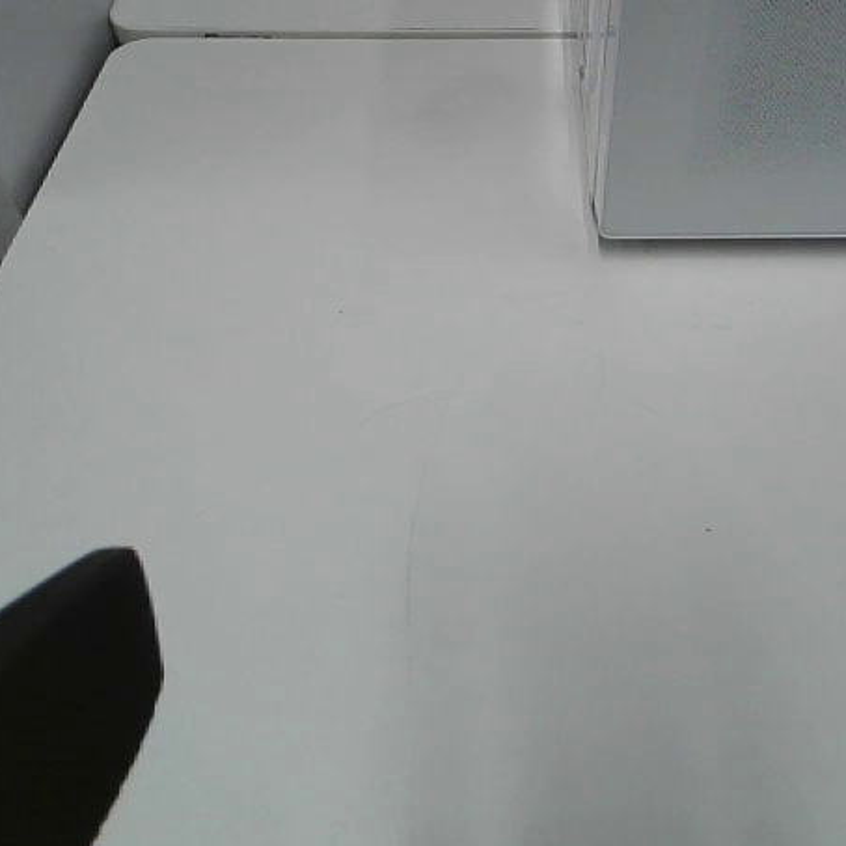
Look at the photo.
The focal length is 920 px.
Relative to the gripper, the microwave at pixel <740, 120> is on the right.
From the hand camera's perspective, the microwave at pixel <740, 120> is offset from the gripper centerline by 42 millimeters up.
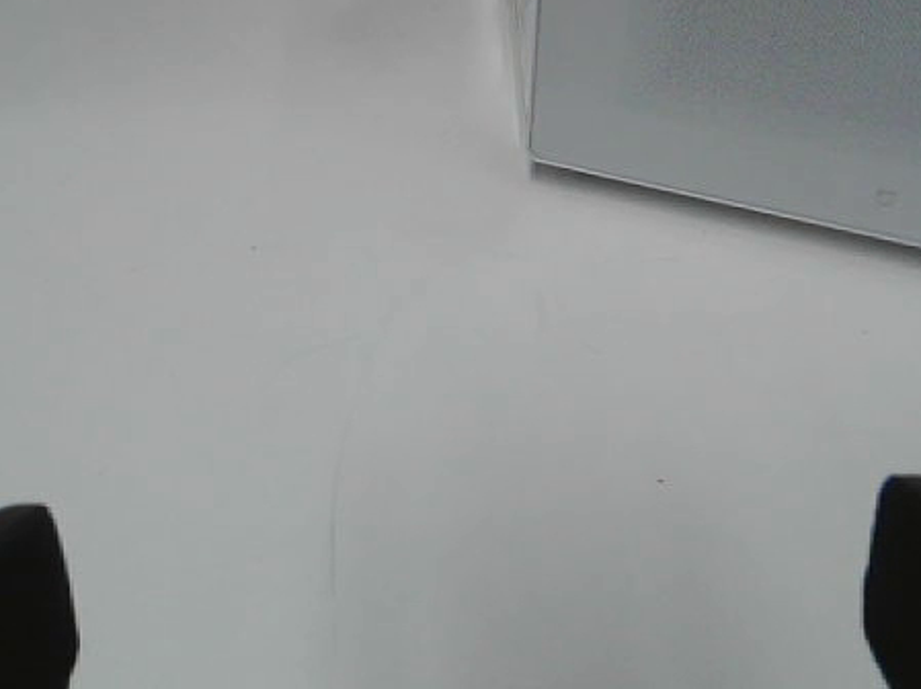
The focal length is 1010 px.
Relative to the gripper, the microwave at pixel <897, 70> is on the right.
From the hand camera's perspective, the microwave at pixel <897, 70> is offset from the gripper centerline by 29 millimeters up.
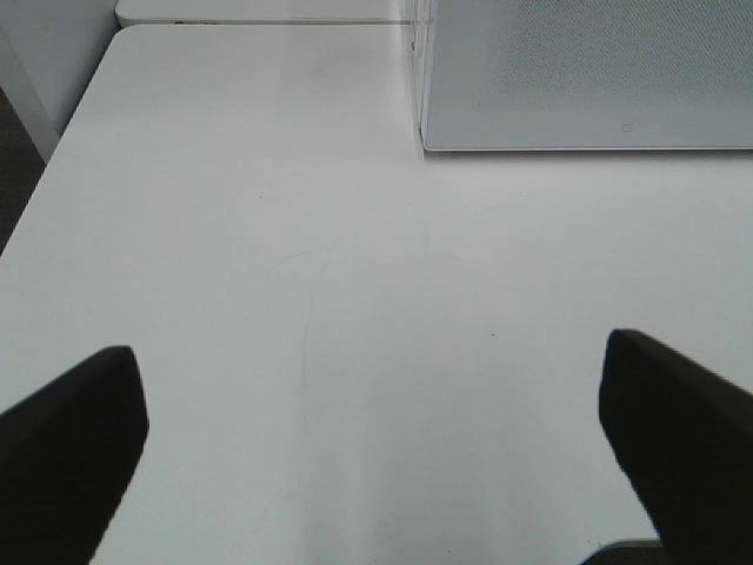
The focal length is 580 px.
Relative to the gripper, the microwave at pixel <524, 75> is on the right.
From the hand camera's perspective, the microwave at pixel <524, 75> is offset from the gripper centerline by 41 millimeters up.
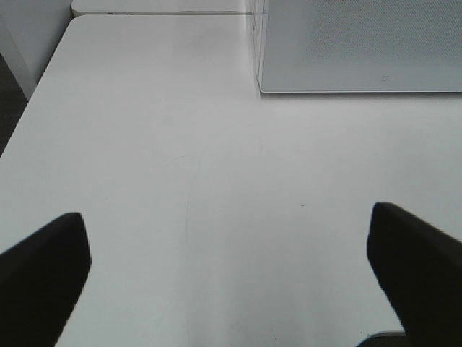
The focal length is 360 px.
Relative to the gripper, the microwave at pixel <321, 46> is on the right.
From the hand camera's perspective, the microwave at pixel <321, 46> is offset from the gripper centerline by 42 millimeters up.
